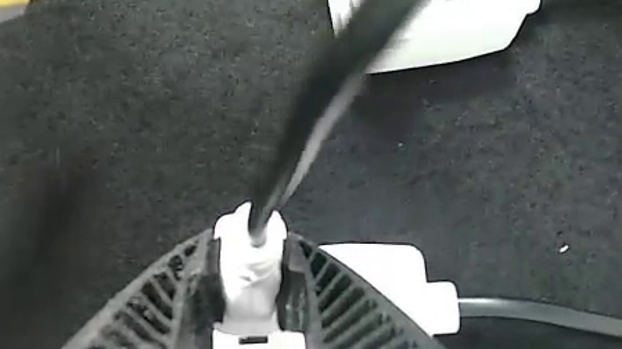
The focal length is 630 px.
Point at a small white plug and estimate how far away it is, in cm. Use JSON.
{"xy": [247, 267], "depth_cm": 12.0}
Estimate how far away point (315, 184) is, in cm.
16.3
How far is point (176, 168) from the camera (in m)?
0.165
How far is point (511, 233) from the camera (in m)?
0.158
